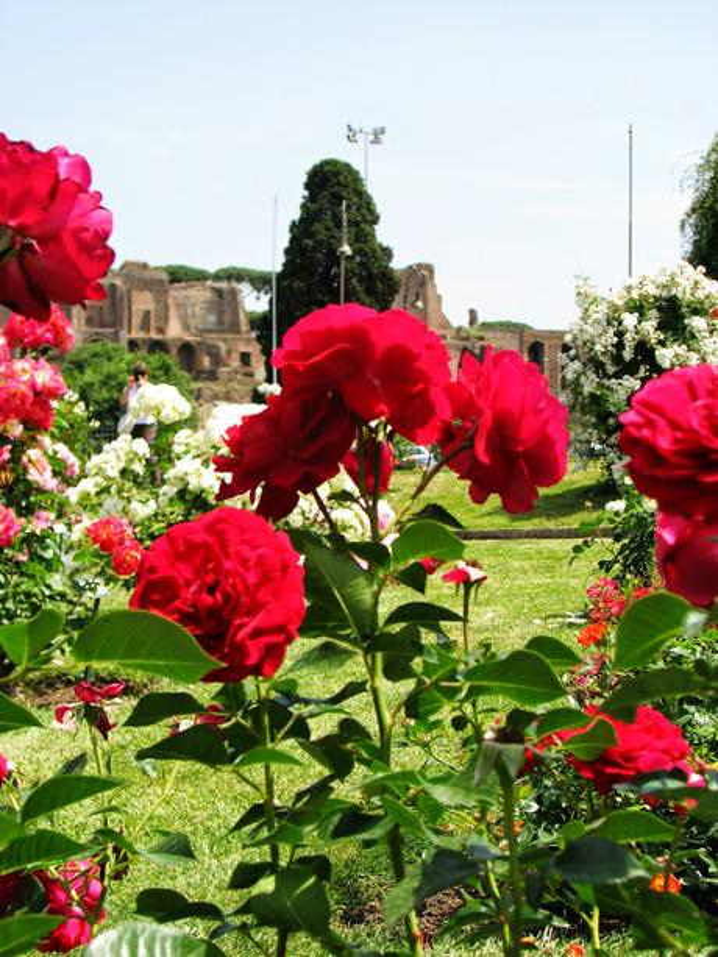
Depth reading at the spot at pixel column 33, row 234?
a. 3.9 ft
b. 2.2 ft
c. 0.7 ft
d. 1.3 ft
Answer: a
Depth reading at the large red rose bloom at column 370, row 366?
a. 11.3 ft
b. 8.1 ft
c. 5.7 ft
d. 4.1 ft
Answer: d
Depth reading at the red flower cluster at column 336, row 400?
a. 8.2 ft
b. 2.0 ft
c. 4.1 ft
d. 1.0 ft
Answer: c
